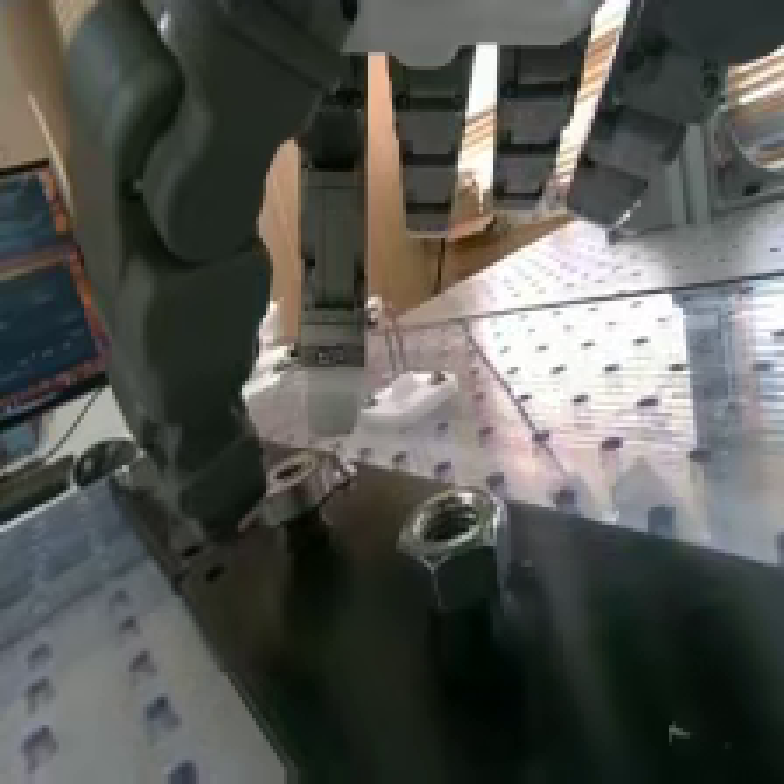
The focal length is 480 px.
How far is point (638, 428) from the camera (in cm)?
14.6
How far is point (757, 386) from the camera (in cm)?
14.2
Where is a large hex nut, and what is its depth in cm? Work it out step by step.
Pixel: (470, 558)
Endpoints: (400, 551), (495, 551)
Apparent size = 495 - 400 = 95 px
Real size ≈ 1.7 cm
Depth = focal length * real size / apparent size = 480 * 1.7 / 95 = 8.6 cm
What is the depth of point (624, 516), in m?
0.114
